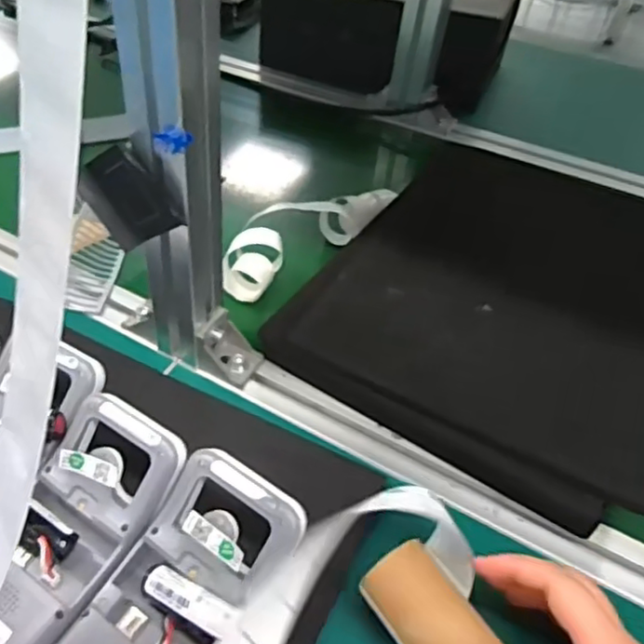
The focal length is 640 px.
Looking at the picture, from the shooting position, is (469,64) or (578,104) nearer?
(469,64)

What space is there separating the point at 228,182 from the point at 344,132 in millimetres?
174

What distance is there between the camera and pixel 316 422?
47.8 cm

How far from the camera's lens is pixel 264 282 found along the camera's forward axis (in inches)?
21.26

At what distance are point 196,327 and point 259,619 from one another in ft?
0.676

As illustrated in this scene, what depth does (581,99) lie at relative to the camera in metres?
0.858

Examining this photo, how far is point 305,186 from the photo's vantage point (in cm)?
90.4

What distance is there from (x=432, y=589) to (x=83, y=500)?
7.89 inches

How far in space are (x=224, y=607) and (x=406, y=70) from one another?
0.613m

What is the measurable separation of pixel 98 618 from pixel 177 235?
0.226 metres

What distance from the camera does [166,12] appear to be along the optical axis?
302mm

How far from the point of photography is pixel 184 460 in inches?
14.49

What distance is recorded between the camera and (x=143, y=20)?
12.25 inches

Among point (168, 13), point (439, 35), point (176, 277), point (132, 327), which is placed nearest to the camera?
point (168, 13)

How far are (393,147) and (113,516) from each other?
23.08 inches

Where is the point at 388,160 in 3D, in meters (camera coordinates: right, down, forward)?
(0.081, -0.205, 0.822)

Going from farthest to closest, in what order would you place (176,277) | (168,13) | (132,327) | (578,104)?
(578,104) → (132,327) → (176,277) → (168,13)

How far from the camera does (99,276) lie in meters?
0.552

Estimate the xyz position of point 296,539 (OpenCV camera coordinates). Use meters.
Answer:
(-0.015, 0.115, 0.344)

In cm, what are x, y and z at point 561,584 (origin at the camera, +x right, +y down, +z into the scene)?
(11.7, 13.0, 33.8)

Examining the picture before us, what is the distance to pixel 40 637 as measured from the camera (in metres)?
0.321

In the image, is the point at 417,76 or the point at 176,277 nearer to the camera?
the point at 176,277

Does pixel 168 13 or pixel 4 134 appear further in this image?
pixel 4 134
